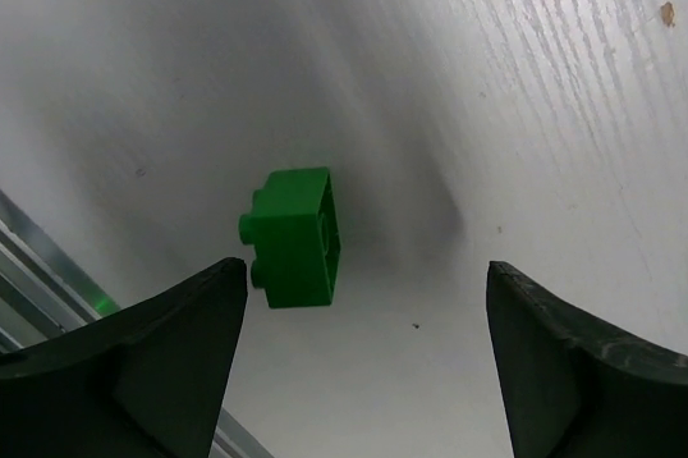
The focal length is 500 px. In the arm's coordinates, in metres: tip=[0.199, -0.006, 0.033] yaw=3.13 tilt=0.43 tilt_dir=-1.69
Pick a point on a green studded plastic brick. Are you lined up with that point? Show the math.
Green studded plastic brick: pixel (290, 225)
Going straight down, the gripper lands at: (363, 231)
Error right in the picture ≈ -0.019 m
Error up in the picture ≈ 0.019 m
Picture right, in the arm's axes = (cos(yaw), sin(yaw)) = (cos(3.13), sin(3.13)) = (-1.000, 0.012)
Picture up, in the arm's axes = (-sin(yaw), cos(yaw)) = (-0.012, -1.000)
Move = error right × picture right + error up × picture up = -0.019 × (-1.000, 0.012) + 0.019 × (-0.012, -1.000) = (0.019, -0.019) m
New position = tip + move = (0.199, -0.006) + (0.019, -0.019) = (0.218, -0.025) m
Length of the move = √(0.019² + (-0.019)²) = 0.027 m
Lined up (within 0.02 m)? 0.027 ≥ 0.02, so no
